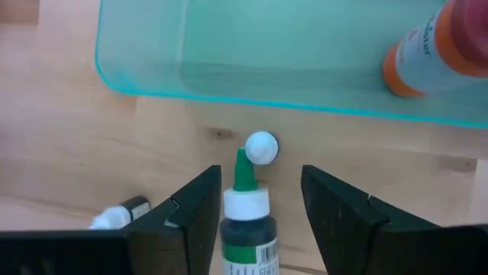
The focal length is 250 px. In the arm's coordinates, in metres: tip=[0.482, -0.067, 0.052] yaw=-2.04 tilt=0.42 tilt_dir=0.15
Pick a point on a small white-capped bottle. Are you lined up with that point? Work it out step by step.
Small white-capped bottle: at (261, 147)
Going straight down, the gripper lands at: (282, 164)
Error right in the picture ≈ -0.008 m
Error up in the picture ≈ 0.013 m
Picture right, in the arm's axes = (cos(yaw), sin(yaw)) = (cos(-2.04), sin(-2.04)) = (-0.452, -0.892)
Picture up, in the arm's axes = (-sin(yaw), cos(yaw)) = (0.892, -0.452)
Move = error right × picture right + error up × picture up = -0.008 × (-0.452, -0.892) + 0.013 × (0.892, -0.452) = (0.015, 0.001) m
Goal = tip + move = (0.482, -0.067) + (0.015, 0.001) = (0.497, -0.066) m
Distance to move = √(0.015² + 0.001²) = 0.015 m
Lined up (within 0.02 m)? 0.015 < 0.02, so yes
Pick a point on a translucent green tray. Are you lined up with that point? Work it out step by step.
Translucent green tray: at (290, 72)
Going straight down, the gripper lands at: (282, 164)
Error right in the picture ≈ 0.005 m
Error up in the picture ≈ 0.060 m
Picture right, in the arm's axes = (cos(yaw), sin(yaw)) = (cos(-2.04), sin(-2.04)) = (-0.452, -0.892)
Picture up, in the arm's axes = (-sin(yaw), cos(yaw)) = (0.892, -0.452)
Move = error right × picture right + error up × picture up = 0.005 × (-0.452, -0.892) + 0.060 × (0.892, -0.452) = (0.051, -0.032) m
Goal = tip + move = (0.482, -0.067) + (0.051, -0.032) = (0.533, -0.099) m
Distance to move = √(0.051² + (-0.032)²) = 0.060 m
Lined up (within 0.02 m)? 0.060 ≥ 0.02, so no
